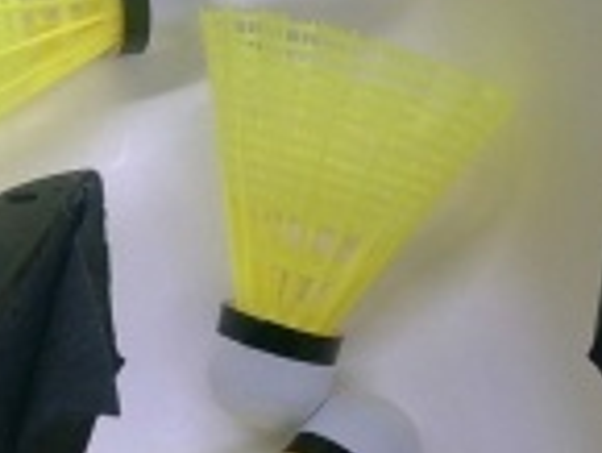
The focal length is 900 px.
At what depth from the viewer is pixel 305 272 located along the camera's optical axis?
19.1 cm

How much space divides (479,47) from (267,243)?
83 millimetres

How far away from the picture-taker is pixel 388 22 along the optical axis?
228mm

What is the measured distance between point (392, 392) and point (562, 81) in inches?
3.53

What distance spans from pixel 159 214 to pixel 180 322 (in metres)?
0.026

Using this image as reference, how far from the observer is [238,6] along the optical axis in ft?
0.733

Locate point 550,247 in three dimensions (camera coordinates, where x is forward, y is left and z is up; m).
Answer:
(0.220, -0.061, -0.005)

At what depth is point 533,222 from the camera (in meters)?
0.221

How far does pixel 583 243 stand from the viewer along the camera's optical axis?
0.220 m

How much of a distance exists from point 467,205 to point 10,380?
0.158 metres

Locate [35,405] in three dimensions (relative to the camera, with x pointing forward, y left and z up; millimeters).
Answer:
(85, 25, -17)

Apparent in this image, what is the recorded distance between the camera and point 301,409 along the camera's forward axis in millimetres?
193

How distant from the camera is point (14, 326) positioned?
0.081 m

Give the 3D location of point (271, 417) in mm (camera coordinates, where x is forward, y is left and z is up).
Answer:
(196, 6, -42)

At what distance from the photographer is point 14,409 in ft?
0.263

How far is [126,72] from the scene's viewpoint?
0.713 feet

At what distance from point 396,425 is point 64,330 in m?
0.108
